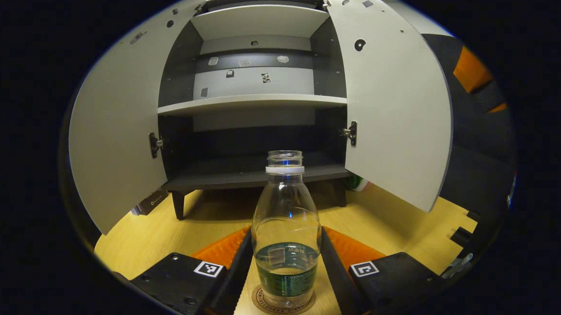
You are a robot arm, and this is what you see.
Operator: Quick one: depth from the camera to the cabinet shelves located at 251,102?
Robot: 308 millimeters.
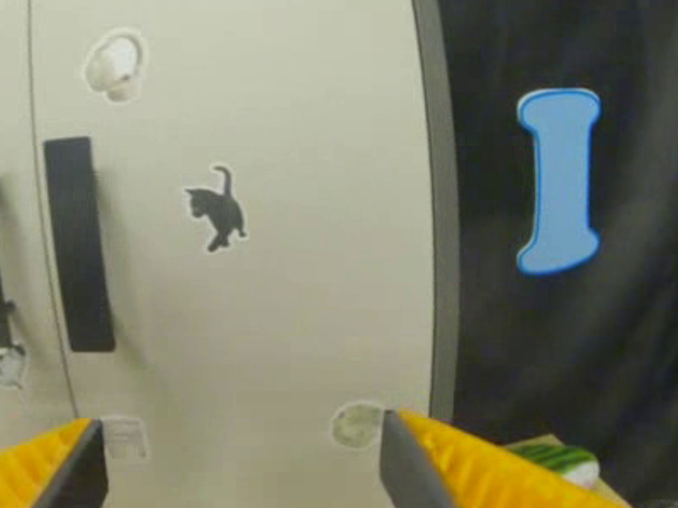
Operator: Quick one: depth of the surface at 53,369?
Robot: 326 millimeters.
